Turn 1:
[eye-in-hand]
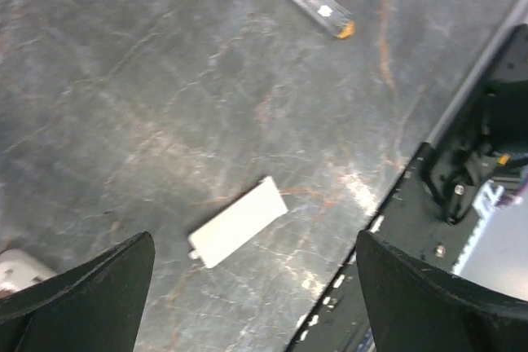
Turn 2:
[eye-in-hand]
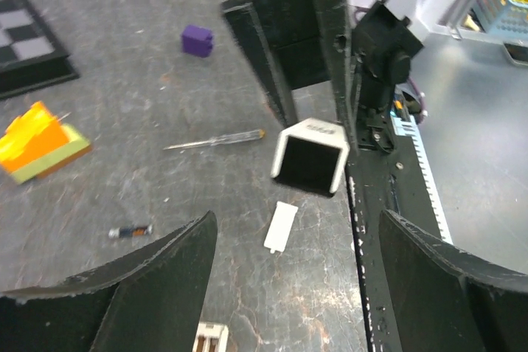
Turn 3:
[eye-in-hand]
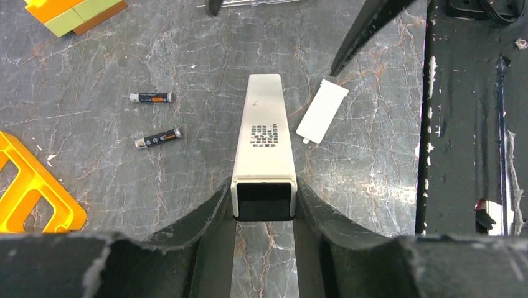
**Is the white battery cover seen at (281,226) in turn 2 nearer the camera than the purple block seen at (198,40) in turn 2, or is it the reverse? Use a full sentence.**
Of the white battery cover seen at (281,226) in turn 2 and the purple block seen at (198,40) in turn 2, the one in front from the camera's view is the white battery cover.

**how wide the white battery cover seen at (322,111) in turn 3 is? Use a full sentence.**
To fit around the white battery cover seen at (322,111) in turn 3, the fingers should spread 2.4 centimetres.

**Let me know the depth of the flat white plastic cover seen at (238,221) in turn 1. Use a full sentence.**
From where the picture was taken, the flat white plastic cover seen at (238,221) in turn 1 is about 20.6 centimetres away.

